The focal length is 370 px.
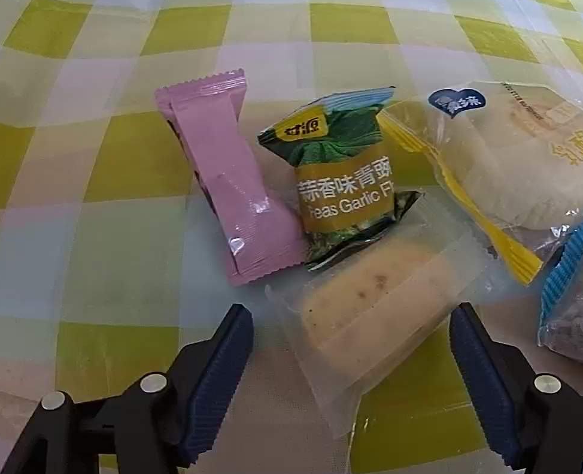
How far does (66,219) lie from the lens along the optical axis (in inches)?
5.88

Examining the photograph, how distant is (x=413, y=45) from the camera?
7.99 inches

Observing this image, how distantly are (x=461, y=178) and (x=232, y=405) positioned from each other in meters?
0.11

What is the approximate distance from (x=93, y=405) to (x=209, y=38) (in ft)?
0.69

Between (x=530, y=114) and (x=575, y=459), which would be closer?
(x=575, y=459)

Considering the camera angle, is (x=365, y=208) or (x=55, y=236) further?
(x=55, y=236)

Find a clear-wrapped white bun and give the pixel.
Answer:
[524,161]

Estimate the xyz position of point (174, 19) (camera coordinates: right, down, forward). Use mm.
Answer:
(-88, -148, 218)

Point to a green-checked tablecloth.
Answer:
(51, 18)

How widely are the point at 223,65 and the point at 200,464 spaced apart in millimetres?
194

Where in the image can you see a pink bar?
[230,178]

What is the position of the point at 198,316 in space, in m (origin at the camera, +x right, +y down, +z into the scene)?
(-0.034, 0.028, 0.129)

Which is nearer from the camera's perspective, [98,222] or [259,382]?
[259,382]

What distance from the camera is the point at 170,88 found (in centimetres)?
13.5

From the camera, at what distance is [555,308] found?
4.20 inches

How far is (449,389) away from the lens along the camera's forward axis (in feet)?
0.37

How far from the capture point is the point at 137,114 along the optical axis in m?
0.18

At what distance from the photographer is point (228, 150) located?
12.6 centimetres

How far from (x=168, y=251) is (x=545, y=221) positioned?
0.14 meters

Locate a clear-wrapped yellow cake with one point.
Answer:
[381, 299]

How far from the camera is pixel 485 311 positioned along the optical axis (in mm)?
125
